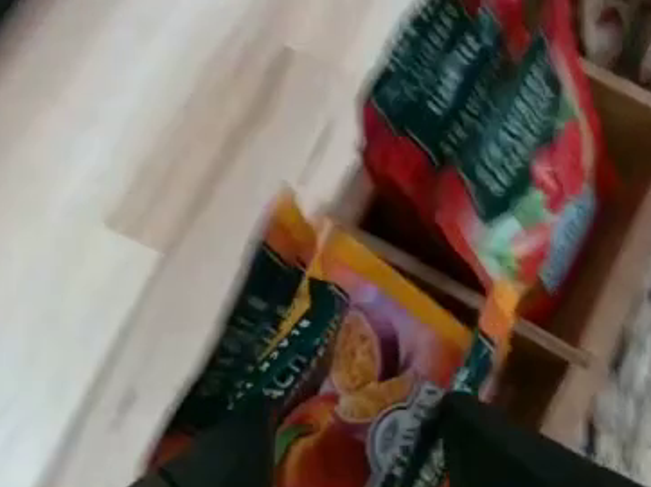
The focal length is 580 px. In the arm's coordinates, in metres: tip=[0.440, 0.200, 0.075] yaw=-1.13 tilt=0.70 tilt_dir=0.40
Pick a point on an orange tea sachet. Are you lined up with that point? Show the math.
Orange tea sachet: pixel (333, 398)
Going straight down, the gripper lands at: (357, 433)
Error right in the picture ≈ -0.005 m
Error up in the picture ≈ 0.007 m
Picture right, in the arm's axes = (cos(yaw), sin(yaw)) = (cos(-1.13), sin(-1.13)) = (0.427, -0.904)
Picture up, in the arm's axes = (-sin(yaw), cos(yaw)) = (0.904, 0.427)
Move = error right * picture right + error up * picture up = -0.005 * (0.427, -0.904) + 0.007 * (0.904, 0.427) = (0.004, 0.008) m
Target = tip + move = (0.440, 0.200) + (0.004, 0.008) = (0.444, 0.208) m
Distance to move = sqrt(0.004^2 + 0.008^2) = 0.009 m
Lined up (within 0.02 m)? 0.009 < 0.02, so yes
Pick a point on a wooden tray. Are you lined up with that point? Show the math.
Wooden tray: pixel (594, 301)
Going straight down, the gripper lands at: (357, 433)
Error right in the picture ≈ 0.065 m
Error up in the picture ≈ 0.038 m
Picture right, in the arm's axes = (cos(yaw), sin(yaw)) = (cos(-1.13), sin(-1.13)) = (0.427, -0.904)
Picture up, in the arm's axes = (-sin(yaw), cos(yaw)) = (0.904, 0.427)
Move = error right * picture right + error up * picture up = 0.065 * (0.427, -0.904) + 0.038 * (0.904, 0.427) = (0.062, -0.043) m
Target = tip + move = (0.440, 0.200) + (0.062, -0.043) = (0.502, 0.157) m
Distance to move = sqrt(0.062^2 + (-0.043)^2) = 0.075 m
Lined up (within 0.02 m)? 0.075 >= 0.02, so no
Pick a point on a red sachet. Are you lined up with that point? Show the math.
Red sachet: pixel (486, 139)
Going straight down, the gripper lands at: (357, 433)
Error right in the picture ≈ 0.031 m
Error up in the picture ≈ 0.066 m
Picture right, in the arm's axes = (cos(yaw), sin(yaw)) = (cos(-1.13), sin(-1.13)) = (0.427, -0.904)
Picture up, in the arm's axes = (-sin(yaw), cos(yaw)) = (0.904, 0.427)
Move = error right * picture right + error up * picture up = 0.031 * (0.427, -0.904) + 0.066 * (0.904, 0.427) = (0.073, 0.000) m
Target = tip + move = (0.440, 0.200) + (0.073, 0.000) = (0.513, 0.200) m
Distance to move = sqrt(0.073^2 + 0.000^2) = 0.073 m
Lined up (within 0.02 m)? 0.073 >= 0.02, so no
